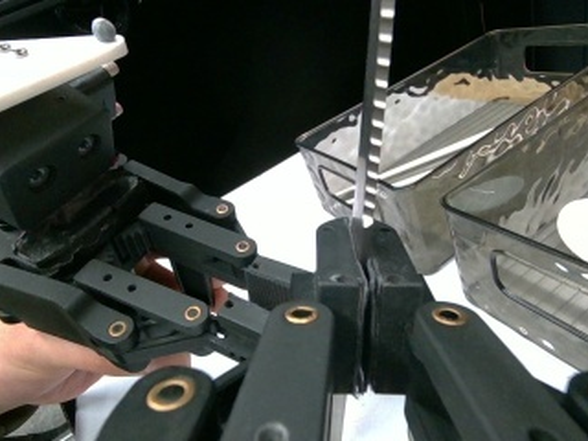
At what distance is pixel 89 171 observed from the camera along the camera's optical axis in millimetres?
158

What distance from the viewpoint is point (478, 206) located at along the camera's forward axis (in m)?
0.226

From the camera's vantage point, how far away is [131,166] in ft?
0.564

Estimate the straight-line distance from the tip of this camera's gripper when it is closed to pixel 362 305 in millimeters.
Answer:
34

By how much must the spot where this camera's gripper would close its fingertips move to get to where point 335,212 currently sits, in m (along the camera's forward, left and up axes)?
(0.253, -0.024, 0.016)

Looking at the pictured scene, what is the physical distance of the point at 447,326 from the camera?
0.066 meters

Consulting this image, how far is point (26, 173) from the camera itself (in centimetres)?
13.1

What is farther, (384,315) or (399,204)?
(399,204)

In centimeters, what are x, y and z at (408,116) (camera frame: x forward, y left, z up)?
(40.7, -11.9, 10.7)

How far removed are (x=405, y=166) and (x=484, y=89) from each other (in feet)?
0.475

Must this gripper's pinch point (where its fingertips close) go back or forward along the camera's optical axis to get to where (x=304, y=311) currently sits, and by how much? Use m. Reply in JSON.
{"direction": "back", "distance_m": 0.041}

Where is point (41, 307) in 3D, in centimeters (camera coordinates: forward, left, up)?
(13.2, 8.1, -2.8)

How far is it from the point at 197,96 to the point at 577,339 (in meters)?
0.697

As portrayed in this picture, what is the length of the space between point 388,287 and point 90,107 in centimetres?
12.8

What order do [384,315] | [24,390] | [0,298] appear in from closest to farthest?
[384,315] < [0,298] < [24,390]

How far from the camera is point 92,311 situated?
129mm

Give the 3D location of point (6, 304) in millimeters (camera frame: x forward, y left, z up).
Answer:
(140, 98, -29)

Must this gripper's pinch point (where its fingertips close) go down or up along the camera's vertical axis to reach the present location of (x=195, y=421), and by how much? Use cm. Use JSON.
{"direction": "down", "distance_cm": 1.6}

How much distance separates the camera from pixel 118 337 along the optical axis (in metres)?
0.122

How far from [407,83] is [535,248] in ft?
0.898

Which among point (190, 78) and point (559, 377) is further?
point (190, 78)

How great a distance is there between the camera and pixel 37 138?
0.133 meters

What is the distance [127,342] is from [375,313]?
8.3 cm

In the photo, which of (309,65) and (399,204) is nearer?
(399,204)

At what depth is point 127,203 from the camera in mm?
160

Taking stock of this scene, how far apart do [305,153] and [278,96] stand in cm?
51.3

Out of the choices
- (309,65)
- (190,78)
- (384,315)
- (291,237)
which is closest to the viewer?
(384,315)
